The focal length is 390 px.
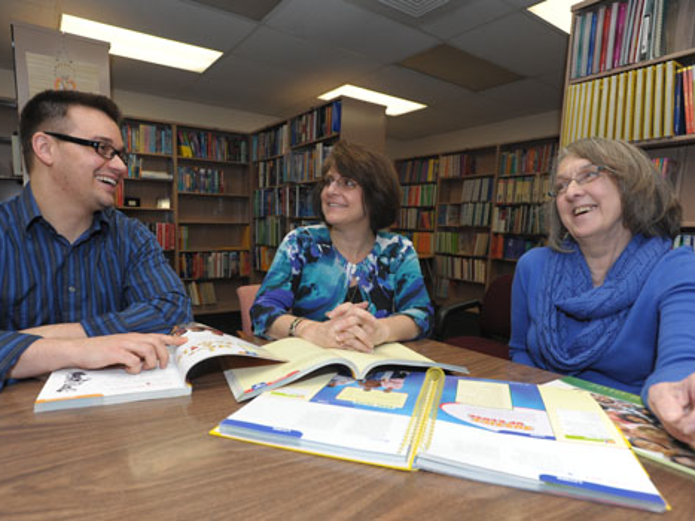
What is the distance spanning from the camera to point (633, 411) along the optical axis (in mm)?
712

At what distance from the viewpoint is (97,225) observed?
123cm

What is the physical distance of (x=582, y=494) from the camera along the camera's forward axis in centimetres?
48

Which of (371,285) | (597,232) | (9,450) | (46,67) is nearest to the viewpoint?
(9,450)

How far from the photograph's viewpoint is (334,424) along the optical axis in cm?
59

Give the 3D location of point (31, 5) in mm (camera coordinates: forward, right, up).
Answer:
(2921, -2512, 2029)

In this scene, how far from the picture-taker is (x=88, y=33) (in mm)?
3461

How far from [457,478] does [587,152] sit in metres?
1.12

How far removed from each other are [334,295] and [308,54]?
3235 millimetres

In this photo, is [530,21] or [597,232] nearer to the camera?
[597,232]

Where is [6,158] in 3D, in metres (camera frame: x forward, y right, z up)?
(3.85, -3.59, 1.07)

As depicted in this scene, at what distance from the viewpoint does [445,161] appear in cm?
598

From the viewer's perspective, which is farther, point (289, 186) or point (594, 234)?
point (289, 186)

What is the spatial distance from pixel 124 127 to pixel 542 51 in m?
4.55

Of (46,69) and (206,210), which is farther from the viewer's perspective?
(206,210)

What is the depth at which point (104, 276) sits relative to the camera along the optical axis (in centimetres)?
123

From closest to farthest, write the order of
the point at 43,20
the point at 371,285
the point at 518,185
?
the point at 371,285, the point at 43,20, the point at 518,185

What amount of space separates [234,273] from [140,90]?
266cm

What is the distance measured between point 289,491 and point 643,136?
7.86 ft

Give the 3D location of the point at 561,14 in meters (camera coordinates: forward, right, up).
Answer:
(3.25, 1.73, 2.00)

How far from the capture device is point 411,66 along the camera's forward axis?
420 centimetres

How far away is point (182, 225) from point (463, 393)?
4893 mm

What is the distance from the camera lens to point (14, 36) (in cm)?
195
